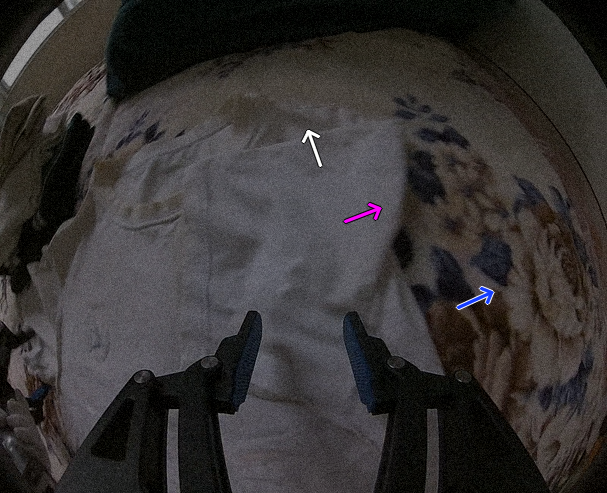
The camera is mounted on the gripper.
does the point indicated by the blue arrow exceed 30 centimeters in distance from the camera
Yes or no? No.
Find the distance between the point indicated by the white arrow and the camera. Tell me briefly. Approximately 19.8 centimeters.
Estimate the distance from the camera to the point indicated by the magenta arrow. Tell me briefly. 15.8 centimeters from the camera.
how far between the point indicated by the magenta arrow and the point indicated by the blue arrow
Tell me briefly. Around 12.2 centimeters.
